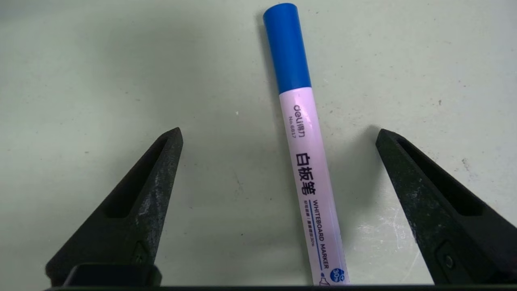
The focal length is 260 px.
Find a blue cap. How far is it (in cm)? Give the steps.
Pixel: (280, 15)
Endpoints: (271, 50), (302, 43)
Apparent size = sqrt((302 - 271)**2 + (50 - 43)**2) = 32 px
Physical size ~ 1.4 cm
Depth = focal length * physical size / apparent size = 260 * 1.4 / 32 = 11.4 cm
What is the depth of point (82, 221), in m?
0.14
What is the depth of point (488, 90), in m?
0.12
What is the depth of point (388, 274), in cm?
12.8
